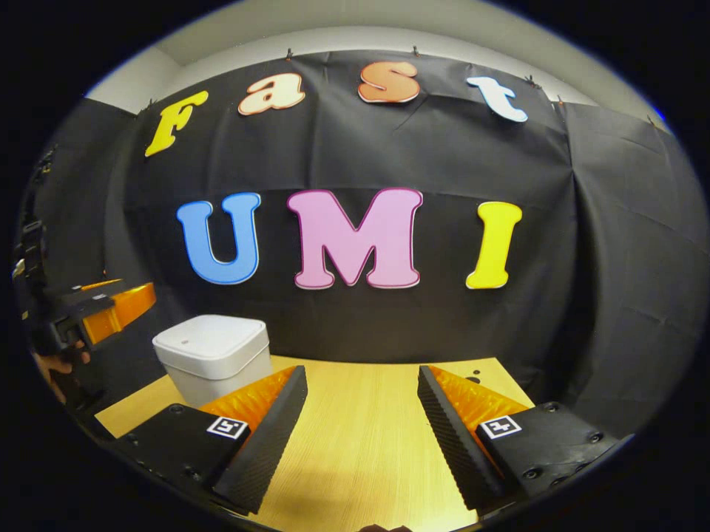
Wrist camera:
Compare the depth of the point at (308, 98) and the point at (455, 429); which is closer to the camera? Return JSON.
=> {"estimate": "point at (455, 429)"}
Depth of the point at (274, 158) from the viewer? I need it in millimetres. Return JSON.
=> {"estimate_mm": 628}
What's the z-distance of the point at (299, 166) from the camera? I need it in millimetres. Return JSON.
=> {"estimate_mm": 634}
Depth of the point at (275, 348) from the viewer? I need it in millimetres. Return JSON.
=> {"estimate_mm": 785}
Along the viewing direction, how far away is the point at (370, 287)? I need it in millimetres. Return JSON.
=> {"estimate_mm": 697}
